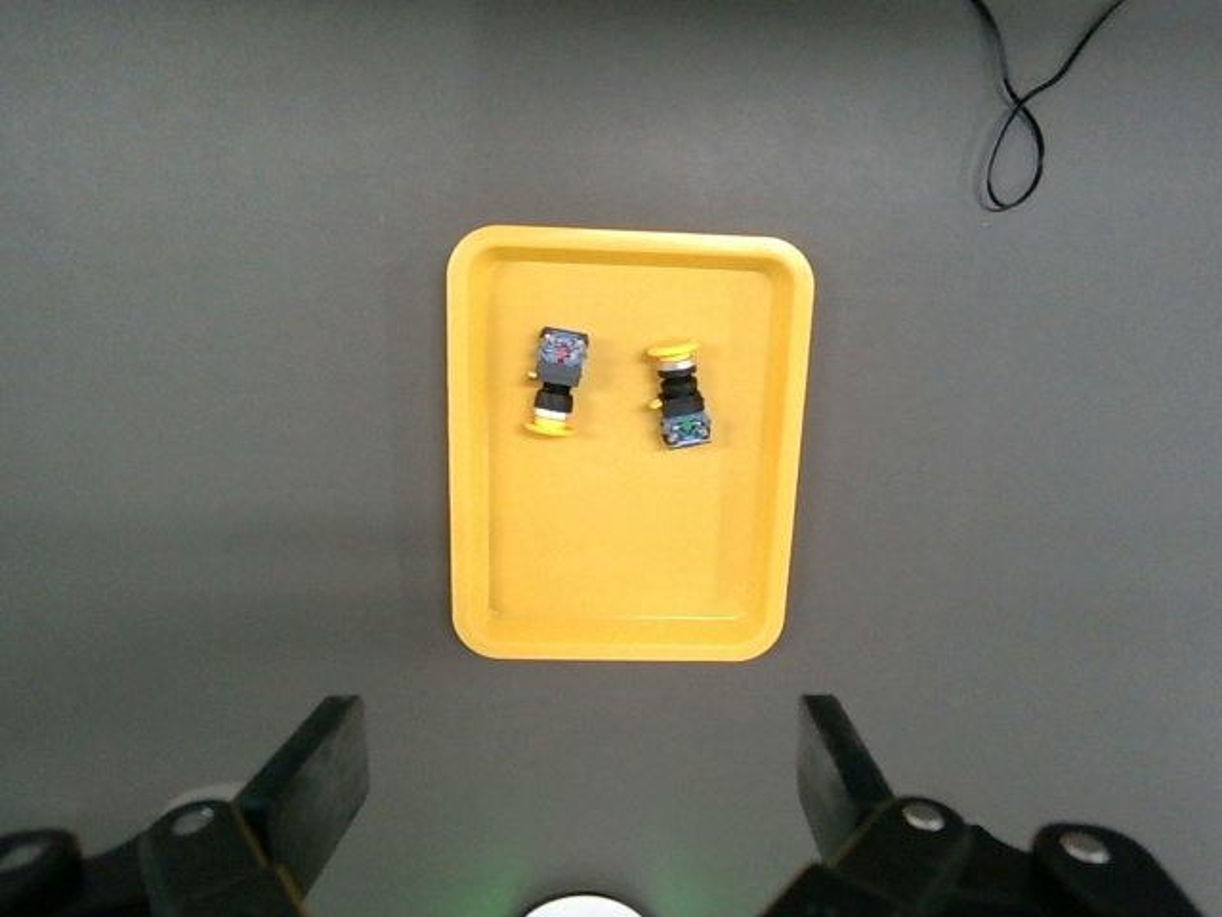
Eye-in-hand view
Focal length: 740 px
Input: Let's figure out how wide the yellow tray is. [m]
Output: About 0.264 m.
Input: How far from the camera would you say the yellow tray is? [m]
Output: About 0.602 m.
